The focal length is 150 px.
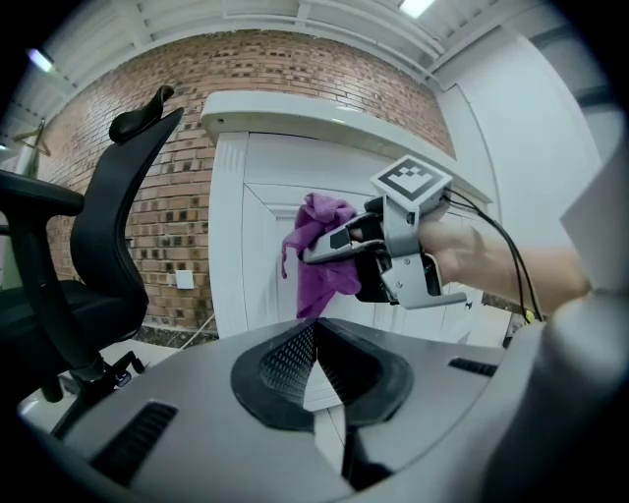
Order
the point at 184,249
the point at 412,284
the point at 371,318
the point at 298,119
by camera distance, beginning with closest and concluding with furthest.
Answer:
the point at 412,284
the point at 298,119
the point at 371,318
the point at 184,249

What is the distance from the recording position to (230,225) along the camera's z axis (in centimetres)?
20.1

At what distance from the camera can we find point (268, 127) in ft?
0.623

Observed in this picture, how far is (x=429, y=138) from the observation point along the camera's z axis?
93.9 cm

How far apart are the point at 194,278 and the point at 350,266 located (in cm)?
74.5

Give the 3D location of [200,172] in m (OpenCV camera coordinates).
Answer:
(-0.543, -0.359, 0.555)

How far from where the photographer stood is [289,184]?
222 millimetres

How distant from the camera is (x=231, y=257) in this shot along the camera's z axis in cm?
20.3

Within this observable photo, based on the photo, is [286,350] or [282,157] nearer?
[286,350]

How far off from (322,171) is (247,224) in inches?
5.93

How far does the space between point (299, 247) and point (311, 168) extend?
0.137m

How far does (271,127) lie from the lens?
7.51 inches

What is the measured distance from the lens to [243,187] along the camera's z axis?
0.665ft

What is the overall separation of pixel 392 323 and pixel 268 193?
0.367 m

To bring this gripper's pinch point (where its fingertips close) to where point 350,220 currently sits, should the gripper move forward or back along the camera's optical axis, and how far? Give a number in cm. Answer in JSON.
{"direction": "forward", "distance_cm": 5.4}

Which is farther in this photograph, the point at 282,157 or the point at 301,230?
the point at 282,157

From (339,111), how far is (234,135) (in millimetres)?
175

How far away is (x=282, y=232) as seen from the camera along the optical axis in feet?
0.742

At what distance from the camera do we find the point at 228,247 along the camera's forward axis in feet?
0.660

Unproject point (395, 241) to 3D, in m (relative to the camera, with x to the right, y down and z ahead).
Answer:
(0.072, -0.006, 0.123)

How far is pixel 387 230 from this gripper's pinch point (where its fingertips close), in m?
0.092

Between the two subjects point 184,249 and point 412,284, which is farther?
point 184,249

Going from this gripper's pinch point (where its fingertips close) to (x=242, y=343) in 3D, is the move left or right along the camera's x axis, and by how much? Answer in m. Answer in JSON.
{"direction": "left", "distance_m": 0.047}

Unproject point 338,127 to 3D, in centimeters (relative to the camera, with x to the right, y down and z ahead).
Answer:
(3.8, -19.2, 19.5)

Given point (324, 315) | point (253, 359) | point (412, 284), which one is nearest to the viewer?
point (253, 359)

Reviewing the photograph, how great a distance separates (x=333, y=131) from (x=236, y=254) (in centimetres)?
25.0

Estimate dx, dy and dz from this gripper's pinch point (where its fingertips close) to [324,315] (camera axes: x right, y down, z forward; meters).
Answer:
(0.010, 0.070, 0.144)
